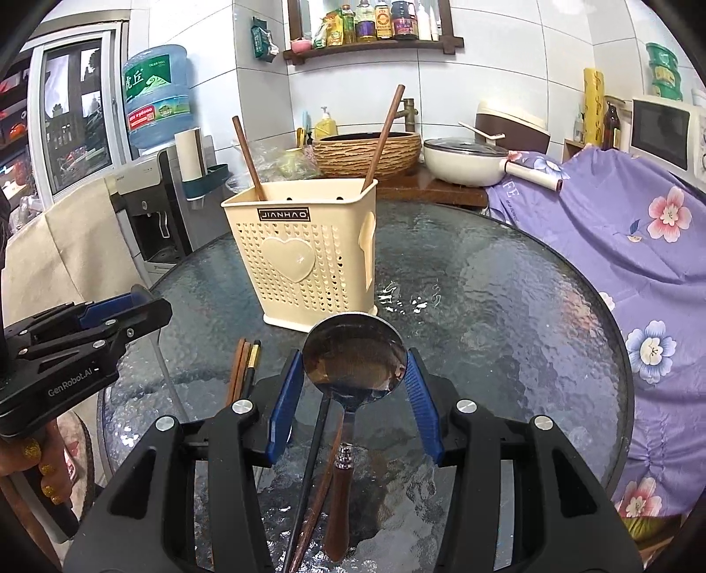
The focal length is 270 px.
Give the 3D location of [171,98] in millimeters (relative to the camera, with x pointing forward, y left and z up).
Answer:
(598, 610, 630)

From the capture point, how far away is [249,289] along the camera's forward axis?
39.0cm

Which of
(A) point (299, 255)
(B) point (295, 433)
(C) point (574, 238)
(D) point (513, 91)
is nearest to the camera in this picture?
(B) point (295, 433)

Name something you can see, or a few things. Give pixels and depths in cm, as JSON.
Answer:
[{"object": "metal spoon", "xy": [355, 352], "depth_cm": 11.8}]

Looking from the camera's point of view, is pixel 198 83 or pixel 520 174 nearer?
pixel 520 174

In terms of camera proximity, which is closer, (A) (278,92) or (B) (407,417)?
(B) (407,417)

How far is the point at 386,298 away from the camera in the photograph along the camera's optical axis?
349mm

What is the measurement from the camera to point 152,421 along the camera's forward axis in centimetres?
20.1

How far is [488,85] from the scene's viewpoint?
0.81m

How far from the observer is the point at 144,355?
281mm

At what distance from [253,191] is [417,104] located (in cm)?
102.0

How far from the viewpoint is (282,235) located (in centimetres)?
23.4

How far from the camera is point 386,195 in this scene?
2.514 feet

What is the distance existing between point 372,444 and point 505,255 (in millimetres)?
374

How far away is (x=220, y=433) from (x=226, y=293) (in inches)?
14.25

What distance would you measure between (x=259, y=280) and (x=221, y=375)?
0.11 metres

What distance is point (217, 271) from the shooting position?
0.44 metres

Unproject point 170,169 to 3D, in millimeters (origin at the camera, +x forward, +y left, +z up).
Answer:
(671, 583, 370)
